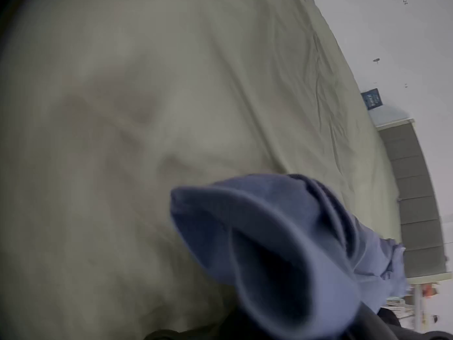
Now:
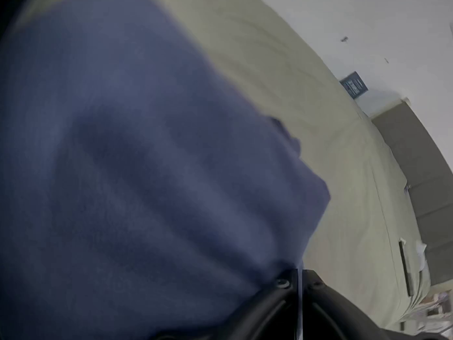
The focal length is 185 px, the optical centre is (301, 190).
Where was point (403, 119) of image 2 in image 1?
[405, 138]
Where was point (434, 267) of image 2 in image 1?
[407, 264]
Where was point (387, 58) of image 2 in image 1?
[407, 84]
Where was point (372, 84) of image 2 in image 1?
[387, 101]
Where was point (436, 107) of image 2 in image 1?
[435, 130]
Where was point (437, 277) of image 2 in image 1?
[408, 273]
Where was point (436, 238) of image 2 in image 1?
[414, 244]
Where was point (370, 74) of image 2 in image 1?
[388, 93]
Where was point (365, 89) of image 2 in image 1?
[380, 104]
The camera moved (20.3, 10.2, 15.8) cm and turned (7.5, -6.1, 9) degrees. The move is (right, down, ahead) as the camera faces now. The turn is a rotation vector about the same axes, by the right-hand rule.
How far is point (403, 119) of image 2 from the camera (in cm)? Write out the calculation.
Match in image 1: (405, 138)
Lens distortion: too large to triangulate
Depth ≈ 103.5 cm
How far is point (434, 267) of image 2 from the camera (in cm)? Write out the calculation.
Match in image 1: (407, 264)
Lens distortion: too large to triangulate
Depth ≈ 62.5 cm
